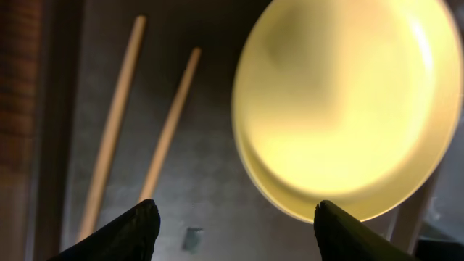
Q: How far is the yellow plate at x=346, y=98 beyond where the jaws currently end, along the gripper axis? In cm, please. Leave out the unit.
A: 10.4
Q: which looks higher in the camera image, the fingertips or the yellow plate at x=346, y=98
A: the yellow plate at x=346, y=98
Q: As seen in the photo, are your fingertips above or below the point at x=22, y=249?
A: above
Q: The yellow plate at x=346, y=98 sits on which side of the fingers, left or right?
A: right
